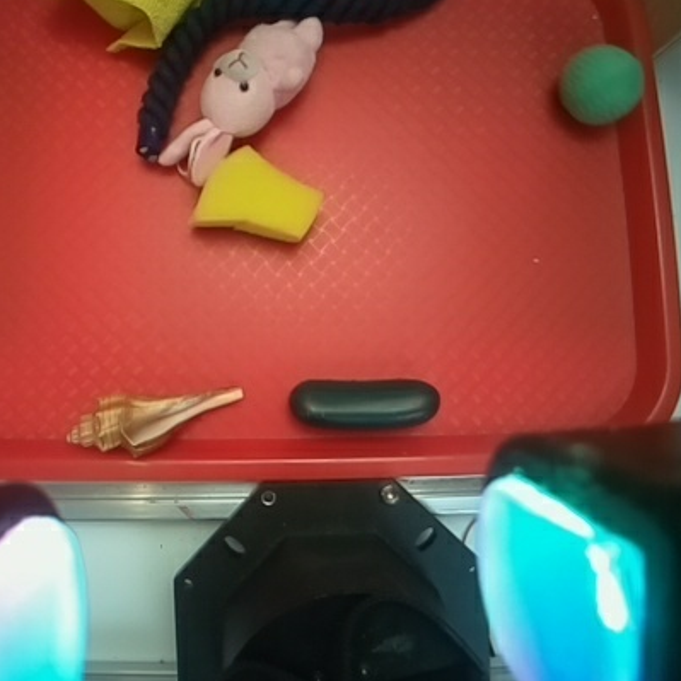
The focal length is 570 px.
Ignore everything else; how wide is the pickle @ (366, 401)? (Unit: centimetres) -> 2.3
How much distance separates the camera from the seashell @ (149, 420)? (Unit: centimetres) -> 26.9
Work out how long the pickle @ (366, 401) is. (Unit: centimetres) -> 7.1
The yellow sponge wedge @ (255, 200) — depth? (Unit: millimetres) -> 275
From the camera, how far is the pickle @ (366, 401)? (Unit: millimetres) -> 268
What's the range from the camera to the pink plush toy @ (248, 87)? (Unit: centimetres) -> 27.1
